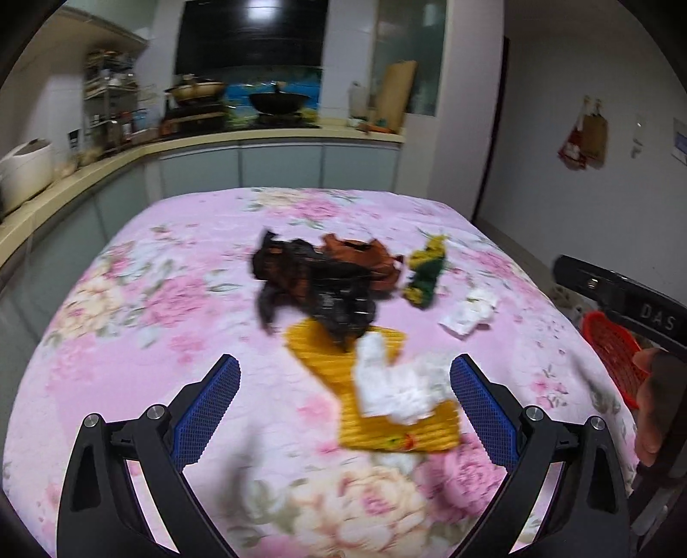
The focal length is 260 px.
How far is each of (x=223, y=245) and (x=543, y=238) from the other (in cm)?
230.5

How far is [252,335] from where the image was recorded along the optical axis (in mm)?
210

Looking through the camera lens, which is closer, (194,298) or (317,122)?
(194,298)

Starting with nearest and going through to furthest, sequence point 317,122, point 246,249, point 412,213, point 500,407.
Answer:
1. point 500,407
2. point 246,249
3. point 412,213
4. point 317,122

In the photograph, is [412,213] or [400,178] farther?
[400,178]

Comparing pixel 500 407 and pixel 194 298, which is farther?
pixel 194 298

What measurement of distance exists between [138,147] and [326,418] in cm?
138.6

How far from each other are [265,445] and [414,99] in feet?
4.345

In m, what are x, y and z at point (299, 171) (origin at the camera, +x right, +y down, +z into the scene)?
(-0.194, -0.503, 1.083)

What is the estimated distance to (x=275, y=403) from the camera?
6.40 inches

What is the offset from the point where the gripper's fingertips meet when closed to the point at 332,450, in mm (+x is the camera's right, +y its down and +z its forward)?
(-6, 67, 9)

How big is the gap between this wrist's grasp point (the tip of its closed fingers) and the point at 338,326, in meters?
0.041

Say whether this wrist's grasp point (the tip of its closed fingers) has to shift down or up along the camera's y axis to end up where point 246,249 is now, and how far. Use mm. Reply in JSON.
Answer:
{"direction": "up", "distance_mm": 80}

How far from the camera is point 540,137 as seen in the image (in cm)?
145.0

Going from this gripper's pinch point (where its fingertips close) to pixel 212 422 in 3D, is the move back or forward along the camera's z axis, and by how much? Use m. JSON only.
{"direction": "back", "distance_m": 0.052}

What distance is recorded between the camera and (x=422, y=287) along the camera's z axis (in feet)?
0.823

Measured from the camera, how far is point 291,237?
1.149ft

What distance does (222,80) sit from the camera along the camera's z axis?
1.071 metres

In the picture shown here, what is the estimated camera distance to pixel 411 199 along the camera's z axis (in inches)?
21.19

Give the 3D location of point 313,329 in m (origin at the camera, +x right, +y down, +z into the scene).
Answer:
(-0.023, 0.034, 0.198)

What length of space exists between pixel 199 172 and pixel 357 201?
2.777 ft

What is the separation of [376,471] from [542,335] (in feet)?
0.761

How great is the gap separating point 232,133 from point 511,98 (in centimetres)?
230.2

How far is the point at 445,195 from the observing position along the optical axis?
107.3 centimetres

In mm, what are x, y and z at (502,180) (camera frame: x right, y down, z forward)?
(1467, -968, 1983)

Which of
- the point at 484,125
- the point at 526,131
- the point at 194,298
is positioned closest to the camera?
the point at 194,298

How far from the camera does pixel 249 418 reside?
15.0cm
